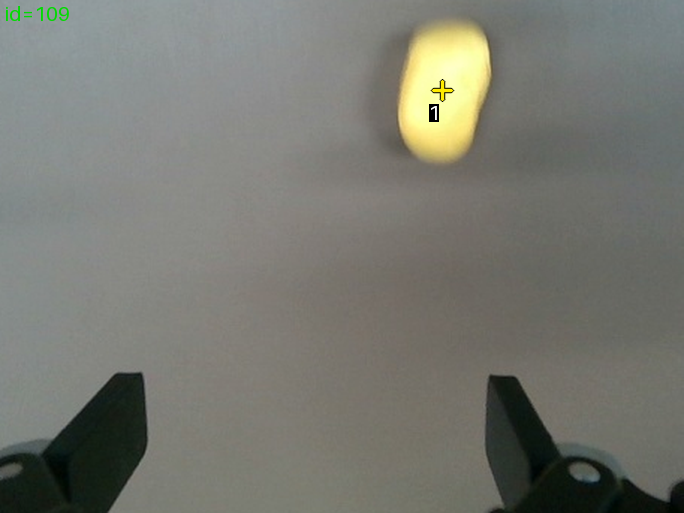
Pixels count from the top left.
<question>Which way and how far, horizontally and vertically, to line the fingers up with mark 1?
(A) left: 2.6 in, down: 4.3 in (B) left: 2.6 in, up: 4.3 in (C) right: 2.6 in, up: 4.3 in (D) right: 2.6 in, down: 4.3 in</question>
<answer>(C) right: 2.6 in, up: 4.3 in</answer>
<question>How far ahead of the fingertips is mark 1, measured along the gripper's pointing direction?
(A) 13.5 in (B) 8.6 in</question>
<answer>(B) 8.6 in</answer>
